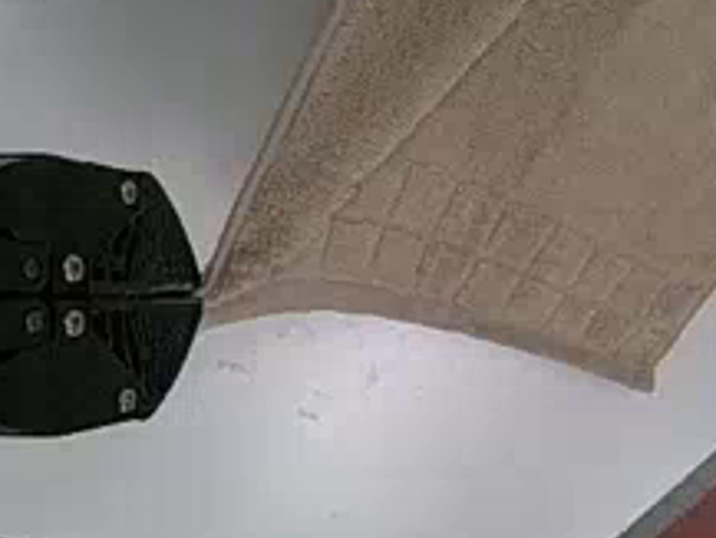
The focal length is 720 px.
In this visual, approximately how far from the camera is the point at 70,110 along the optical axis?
0.930ft

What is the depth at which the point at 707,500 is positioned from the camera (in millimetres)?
1954

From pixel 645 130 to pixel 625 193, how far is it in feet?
0.10

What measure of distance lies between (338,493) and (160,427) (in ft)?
0.36

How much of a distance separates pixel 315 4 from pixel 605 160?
14.8 cm

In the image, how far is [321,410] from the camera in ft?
1.20

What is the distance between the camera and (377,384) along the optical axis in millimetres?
366

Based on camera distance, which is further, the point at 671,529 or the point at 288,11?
the point at 671,529

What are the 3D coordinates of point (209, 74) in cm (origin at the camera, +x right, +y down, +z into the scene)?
(-5.6, -7.5, 28.7)

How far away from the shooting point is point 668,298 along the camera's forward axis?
382 mm

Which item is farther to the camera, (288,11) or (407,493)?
(407,493)

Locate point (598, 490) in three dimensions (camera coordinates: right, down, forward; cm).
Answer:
(15.8, 14.6, 45.3)

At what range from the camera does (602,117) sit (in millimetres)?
315

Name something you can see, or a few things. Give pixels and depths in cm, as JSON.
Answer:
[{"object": "towel", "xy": [555, 146], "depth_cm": 31.7}]

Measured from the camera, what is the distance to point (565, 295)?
36.1 centimetres

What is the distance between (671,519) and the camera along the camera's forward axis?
6.432 ft

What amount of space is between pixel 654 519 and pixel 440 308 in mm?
1915

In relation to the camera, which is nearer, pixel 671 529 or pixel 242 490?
pixel 242 490
